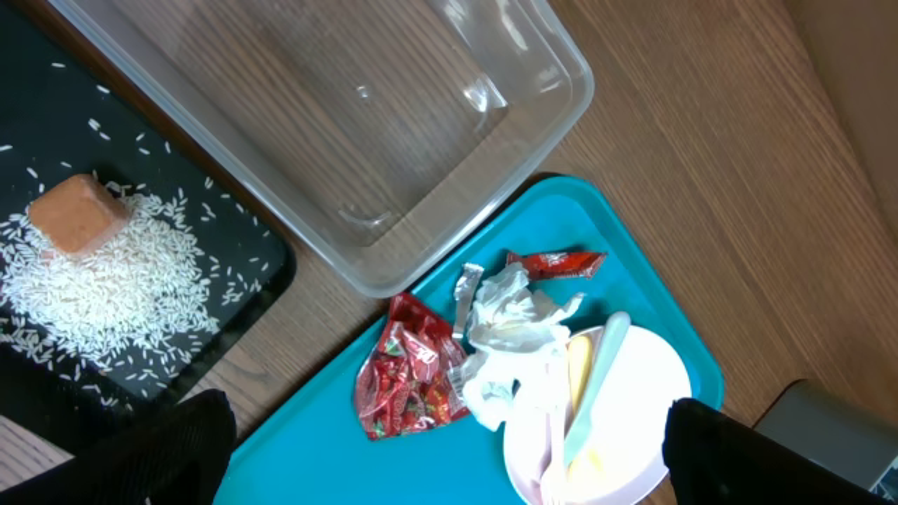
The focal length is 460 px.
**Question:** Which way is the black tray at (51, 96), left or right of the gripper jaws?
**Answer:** Left.

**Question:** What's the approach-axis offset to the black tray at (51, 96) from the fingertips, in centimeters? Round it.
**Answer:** 22 cm.

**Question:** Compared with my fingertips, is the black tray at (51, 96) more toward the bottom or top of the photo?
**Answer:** Top.

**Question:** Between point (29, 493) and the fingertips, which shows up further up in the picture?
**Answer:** The fingertips.

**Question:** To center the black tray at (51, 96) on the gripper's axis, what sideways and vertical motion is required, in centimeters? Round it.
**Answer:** Left: 24 cm / up: 4 cm.

